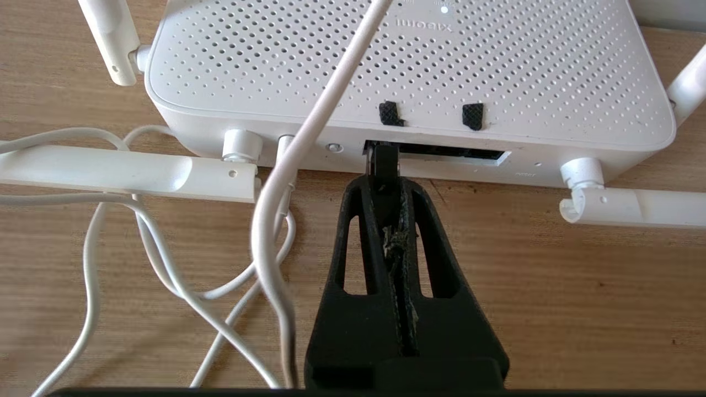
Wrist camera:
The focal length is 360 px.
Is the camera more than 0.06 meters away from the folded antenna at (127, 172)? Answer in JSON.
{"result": true}
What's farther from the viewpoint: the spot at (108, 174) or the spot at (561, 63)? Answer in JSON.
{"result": "spot at (561, 63)"}
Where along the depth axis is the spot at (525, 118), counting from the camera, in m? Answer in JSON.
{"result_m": 0.140}
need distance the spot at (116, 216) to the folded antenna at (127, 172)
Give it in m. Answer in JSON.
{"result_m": 0.035}
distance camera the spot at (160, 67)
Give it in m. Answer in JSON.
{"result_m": 0.133}
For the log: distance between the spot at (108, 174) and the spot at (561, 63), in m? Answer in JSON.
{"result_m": 0.182}
